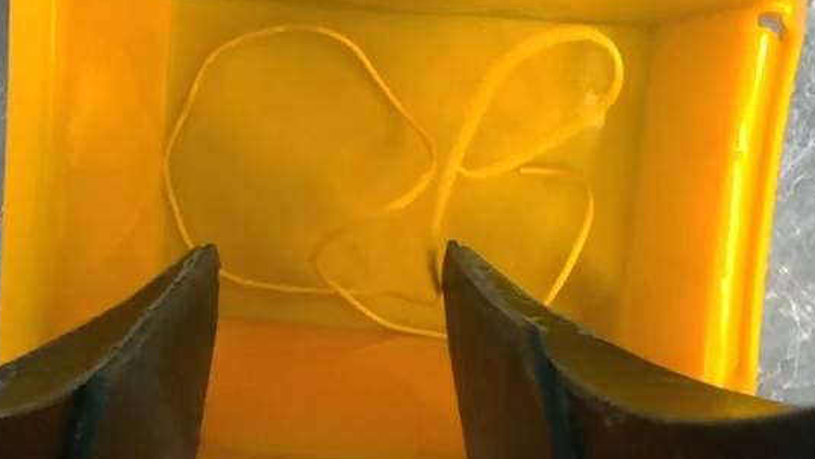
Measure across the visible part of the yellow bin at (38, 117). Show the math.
Actual size ≈ 17.3 cm
Opposite edges: (6, 169), (770, 211)
Apparent size = √((770 − 6)² + (211 − 169)²) = 765 px
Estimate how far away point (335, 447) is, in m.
0.136
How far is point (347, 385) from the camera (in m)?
0.165
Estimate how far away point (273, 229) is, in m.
0.201
